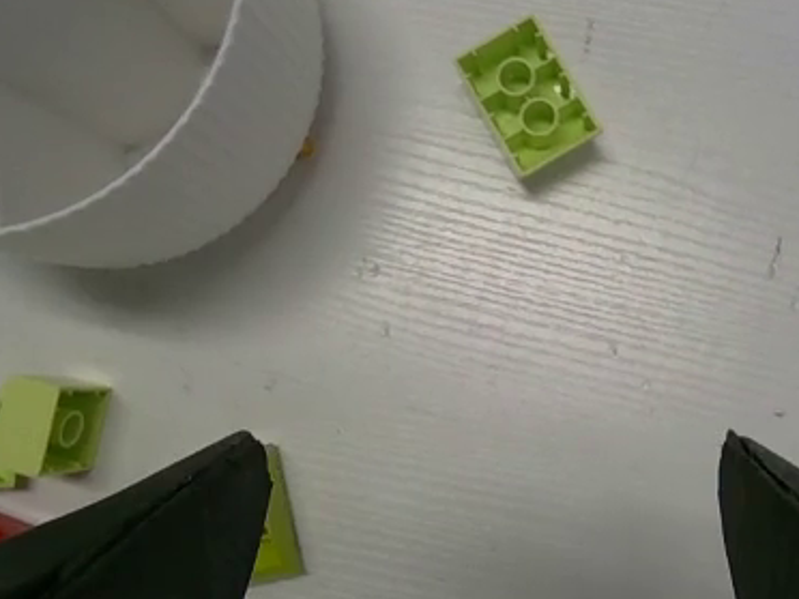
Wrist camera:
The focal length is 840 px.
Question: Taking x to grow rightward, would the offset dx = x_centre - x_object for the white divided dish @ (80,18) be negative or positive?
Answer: positive

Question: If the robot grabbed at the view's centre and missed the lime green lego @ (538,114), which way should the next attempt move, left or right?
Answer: right

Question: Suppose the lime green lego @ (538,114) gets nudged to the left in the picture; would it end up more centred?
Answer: yes

